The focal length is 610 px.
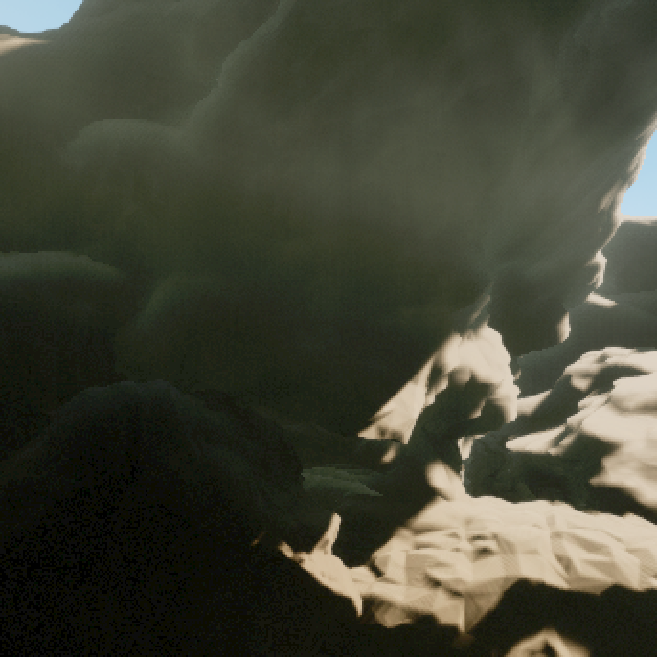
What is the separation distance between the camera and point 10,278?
21526 millimetres

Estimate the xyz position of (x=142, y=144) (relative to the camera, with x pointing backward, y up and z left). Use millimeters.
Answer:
(-26728, 6965, 7229)

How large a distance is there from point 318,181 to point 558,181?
12.5 meters

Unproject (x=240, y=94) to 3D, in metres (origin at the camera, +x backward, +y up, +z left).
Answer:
(-25.99, 8.69, 3.25)

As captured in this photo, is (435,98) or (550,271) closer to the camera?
(435,98)

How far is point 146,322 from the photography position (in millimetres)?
22293

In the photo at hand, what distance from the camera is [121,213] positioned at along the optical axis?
1117 inches

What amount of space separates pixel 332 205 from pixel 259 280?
4712 millimetres

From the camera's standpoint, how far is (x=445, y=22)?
2373 cm

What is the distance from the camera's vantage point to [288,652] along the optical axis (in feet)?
52.4

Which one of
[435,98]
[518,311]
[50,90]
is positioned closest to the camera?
[435,98]

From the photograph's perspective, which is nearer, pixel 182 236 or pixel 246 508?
pixel 246 508

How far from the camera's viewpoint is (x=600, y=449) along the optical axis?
2419 centimetres

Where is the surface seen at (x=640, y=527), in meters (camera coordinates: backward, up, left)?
(-18.95, -6.67, -10.49)

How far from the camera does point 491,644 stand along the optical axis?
1564 cm

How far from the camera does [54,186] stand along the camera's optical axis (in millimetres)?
29568

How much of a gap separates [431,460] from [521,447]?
11321 millimetres

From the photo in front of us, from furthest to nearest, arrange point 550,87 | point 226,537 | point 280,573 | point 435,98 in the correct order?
point 550,87
point 435,98
point 280,573
point 226,537

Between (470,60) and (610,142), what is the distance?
30.7ft

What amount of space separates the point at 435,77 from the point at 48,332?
1621 centimetres

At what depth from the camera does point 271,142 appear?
26129mm

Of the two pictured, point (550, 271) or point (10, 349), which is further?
point (550, 271)

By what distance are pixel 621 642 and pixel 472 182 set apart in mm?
17231
